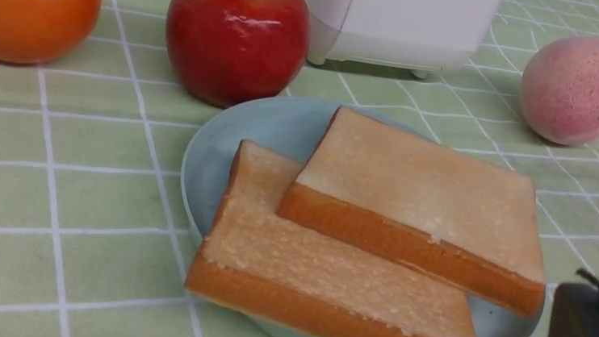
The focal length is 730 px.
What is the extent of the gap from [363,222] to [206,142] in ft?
0.362

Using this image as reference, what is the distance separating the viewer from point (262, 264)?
0.835ft

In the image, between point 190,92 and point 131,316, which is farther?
point 190,92

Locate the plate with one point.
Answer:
(260,132)

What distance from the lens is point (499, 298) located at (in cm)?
27.3

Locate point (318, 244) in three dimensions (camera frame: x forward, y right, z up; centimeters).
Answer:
(27.3, 0.7, -2.9)

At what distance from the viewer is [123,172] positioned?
0.345 meters

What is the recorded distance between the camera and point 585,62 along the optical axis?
48.1 cm

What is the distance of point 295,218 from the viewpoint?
0.277 metres

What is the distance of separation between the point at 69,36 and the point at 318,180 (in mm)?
173

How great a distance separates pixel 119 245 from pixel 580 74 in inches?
12.93

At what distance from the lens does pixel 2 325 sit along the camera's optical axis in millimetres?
262

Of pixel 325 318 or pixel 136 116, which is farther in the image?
pixel 136 116

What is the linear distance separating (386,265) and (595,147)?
0.363m

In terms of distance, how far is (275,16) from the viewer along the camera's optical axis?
14.74 inches

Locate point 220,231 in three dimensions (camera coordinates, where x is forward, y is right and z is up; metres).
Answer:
(0.264, -0.028, -0.023)

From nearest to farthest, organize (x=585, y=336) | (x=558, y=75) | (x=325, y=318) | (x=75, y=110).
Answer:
1. (x=585, y=336)
2. (x=325, y=318)
3. (x=75, y=110)
4. (x=558, y=75)

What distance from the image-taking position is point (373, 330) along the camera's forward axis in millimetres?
250
